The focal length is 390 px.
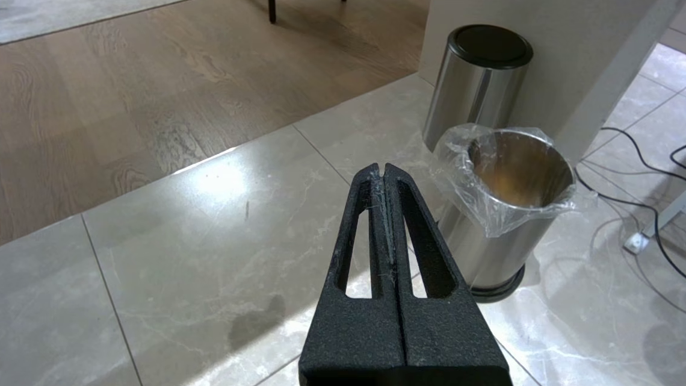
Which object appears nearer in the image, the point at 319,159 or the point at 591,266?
the point at 591,266

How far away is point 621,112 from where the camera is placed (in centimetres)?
127.0

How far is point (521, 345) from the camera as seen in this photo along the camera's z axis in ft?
2.55

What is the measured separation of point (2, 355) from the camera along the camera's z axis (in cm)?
75.2

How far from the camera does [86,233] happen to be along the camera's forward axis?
3.050 feet

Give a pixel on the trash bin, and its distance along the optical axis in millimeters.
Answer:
(503,211), 607 millimeters

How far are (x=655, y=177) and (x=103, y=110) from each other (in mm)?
1672

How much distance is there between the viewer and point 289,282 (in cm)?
86.1

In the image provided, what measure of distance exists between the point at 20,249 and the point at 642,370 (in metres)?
1.36

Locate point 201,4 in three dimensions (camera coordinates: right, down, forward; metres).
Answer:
(-0.644, -0.855, 1.795)

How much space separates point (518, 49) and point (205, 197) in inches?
33.67

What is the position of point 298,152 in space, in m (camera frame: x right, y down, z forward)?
(-0.130, -0.115, 1.141)

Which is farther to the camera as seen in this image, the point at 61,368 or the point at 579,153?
the point at 579,153

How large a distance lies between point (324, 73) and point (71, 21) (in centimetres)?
114.8

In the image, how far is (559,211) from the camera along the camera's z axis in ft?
1.99

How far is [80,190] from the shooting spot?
3.373 feet

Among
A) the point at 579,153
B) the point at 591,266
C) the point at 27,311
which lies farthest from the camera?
the point at 579,153

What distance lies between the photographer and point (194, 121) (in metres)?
1.23
